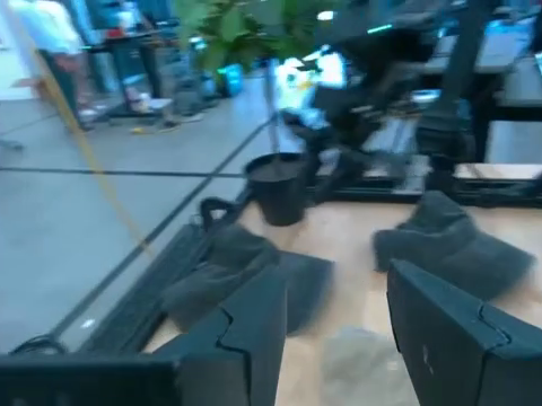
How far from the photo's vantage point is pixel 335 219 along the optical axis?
0.638 meters

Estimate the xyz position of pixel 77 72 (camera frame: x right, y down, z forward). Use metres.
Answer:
(-2.049, -1.387, 4.044)

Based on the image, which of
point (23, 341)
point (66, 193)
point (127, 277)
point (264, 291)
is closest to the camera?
point (264, 291)

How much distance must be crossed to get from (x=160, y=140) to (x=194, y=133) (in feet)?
1.124

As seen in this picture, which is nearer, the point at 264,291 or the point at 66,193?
the point at 264,291

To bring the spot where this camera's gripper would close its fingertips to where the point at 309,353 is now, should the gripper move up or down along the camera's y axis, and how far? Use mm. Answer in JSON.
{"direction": "down", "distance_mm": 150}

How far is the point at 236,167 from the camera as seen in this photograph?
2.947 meters

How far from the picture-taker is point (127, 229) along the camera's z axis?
7.644ft

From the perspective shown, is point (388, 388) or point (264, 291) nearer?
point (264, 291)

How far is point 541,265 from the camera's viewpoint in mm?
464

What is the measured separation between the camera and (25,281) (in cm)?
199.5

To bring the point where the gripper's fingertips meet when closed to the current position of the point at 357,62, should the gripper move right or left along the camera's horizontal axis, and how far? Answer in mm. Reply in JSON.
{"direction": "right", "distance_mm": 75}

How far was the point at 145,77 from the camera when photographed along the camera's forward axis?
14.492ft

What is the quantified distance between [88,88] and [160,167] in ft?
5.680

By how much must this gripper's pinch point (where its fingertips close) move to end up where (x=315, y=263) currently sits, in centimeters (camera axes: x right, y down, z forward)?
(4.1, 6.0, 37.7)

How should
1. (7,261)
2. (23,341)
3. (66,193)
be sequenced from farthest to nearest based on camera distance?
(66,193) > (7,261) > (23,341)

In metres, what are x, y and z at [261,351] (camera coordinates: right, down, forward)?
(-0.002, 0.028, 0.070)

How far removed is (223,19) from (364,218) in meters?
0.382

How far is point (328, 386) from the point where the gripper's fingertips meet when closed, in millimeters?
300

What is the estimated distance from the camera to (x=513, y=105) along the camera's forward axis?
868mm

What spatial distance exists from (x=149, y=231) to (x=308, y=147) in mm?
1999

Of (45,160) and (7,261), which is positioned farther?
(45,160)

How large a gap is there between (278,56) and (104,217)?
236.8 centimetres

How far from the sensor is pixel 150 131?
4.132m

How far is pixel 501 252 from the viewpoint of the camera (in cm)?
44.2

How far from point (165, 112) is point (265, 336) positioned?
4.650m

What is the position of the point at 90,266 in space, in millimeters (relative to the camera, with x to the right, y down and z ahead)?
(-958, 342, 2023)
